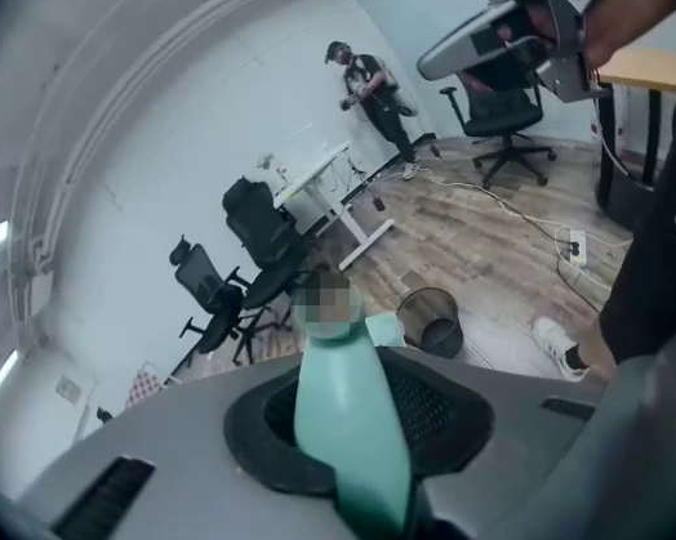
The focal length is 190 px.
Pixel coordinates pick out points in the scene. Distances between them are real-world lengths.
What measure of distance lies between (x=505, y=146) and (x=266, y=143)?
238.9 cm

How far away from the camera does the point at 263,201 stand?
1470 mm

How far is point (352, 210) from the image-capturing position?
2.305m

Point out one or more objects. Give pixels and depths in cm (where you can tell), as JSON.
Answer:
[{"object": "handle", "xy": [343, 420]}, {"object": "trash can", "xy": [431, 318], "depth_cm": 89.3}]

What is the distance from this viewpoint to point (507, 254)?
0.793 m

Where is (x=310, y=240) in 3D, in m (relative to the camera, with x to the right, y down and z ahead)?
(-0.366, -0.386, 2.521)

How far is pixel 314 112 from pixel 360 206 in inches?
51.59

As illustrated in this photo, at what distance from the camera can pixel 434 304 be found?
928 mm

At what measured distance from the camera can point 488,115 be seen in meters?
0.992

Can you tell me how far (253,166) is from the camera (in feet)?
6.806

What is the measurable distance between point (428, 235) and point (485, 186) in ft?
1.940

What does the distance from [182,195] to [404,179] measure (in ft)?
8.786

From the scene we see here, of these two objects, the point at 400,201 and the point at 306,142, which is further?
the point at 400,201

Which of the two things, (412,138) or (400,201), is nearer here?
(400,201)

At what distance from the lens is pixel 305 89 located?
5.765 ft

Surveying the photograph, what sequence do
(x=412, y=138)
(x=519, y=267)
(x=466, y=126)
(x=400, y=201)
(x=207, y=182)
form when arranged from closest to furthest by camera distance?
(x=519, y=267)
(x=466, y=126)
(x=400, y=201)
(x=207, y=182)
(x=412, y=138)

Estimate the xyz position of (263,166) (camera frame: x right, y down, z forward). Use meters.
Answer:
(-0.740, -0.994, 1.702)

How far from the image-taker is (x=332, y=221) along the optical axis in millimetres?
2353
